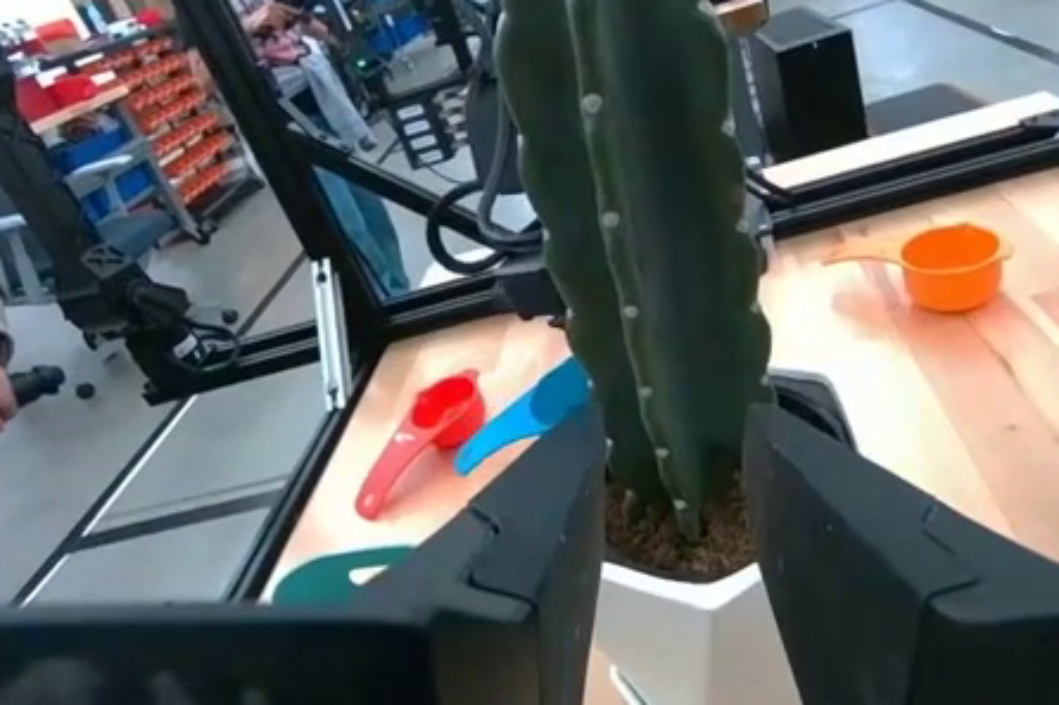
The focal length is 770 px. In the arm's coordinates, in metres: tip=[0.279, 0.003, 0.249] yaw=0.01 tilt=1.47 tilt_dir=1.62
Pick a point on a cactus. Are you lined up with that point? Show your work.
Cactus: at (628, 198)
Where the gripper would land if it went straight down: below the picture
Offset right in the picture ≈ -0.007 m
Offset up in the picture ≈ 0.113 m
Picture right, in the arm's axes = (cos(yaw), sin(yaw)) = (cos(0.01), sin(0.01)) = (1.000, 0.010)
Picture up, in the arm's axes = (-sin(yaw), cos(yaw)) = (-0.010, 1.000)
Move = offset right × picture right + offset up × picture up = -0.007 × (1.000, 0.010) + 0.113 × (-0.010, 1.000) = (-0.008, 0.113) m
Goal = tip + move = (0.279, 0.003) + (-0.008, 0.113) = (0.271, 0.116) m
Length of the move = √((-0.008)² + 0.113²) = 0.113 m
Lined up (within 0.02 m)? 0.113 ≥ 0.02, so no
